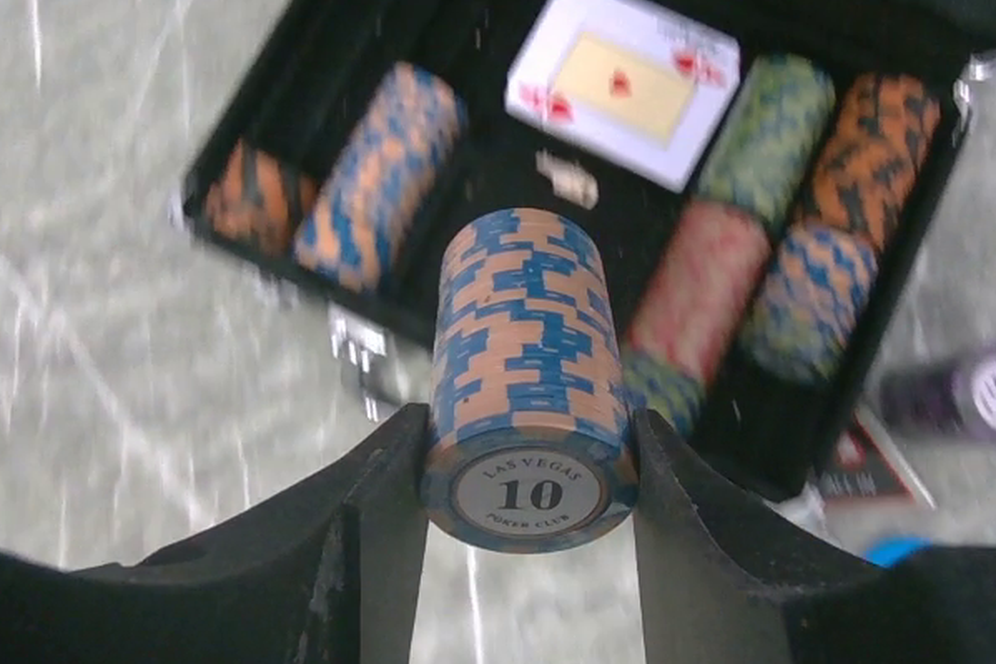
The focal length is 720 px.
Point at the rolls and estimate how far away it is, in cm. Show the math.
Position in the image: (374, 172)
Edge pixels: (328, 277), (438, 77)
Span in the image = sqrt((438 - 328)^2 + (277 - 77)^2) = 228 px
Real span ≈ 9.7 cm
Depth = focal length * real span / span in the image = 720 * 9.7 / 228 = 30.6 cm
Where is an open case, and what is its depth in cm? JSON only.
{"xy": [474, 22], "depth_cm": 35.0}
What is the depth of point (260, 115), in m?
0.328
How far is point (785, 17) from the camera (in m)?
0.313
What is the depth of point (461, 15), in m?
0.351
